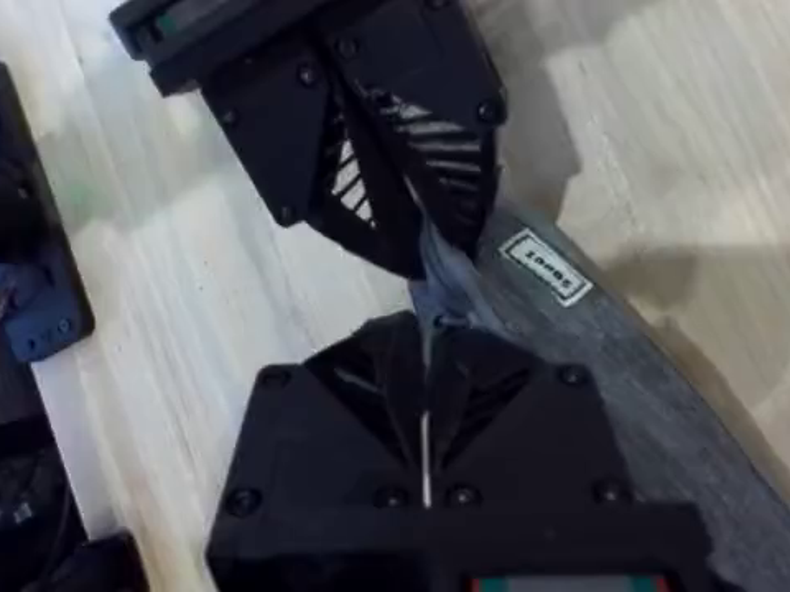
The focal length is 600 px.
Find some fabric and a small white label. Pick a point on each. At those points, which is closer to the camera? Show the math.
Fabric: pixel (685, 457), depth ≈ 21.6 cm
Small white label: pixel (524, 247), depth ≈ 24.5 cm
Compare the depths: 21.6 < 24.5
Closer: fabric
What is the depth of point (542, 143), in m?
0.283
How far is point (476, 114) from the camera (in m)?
0.182
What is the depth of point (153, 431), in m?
0.382
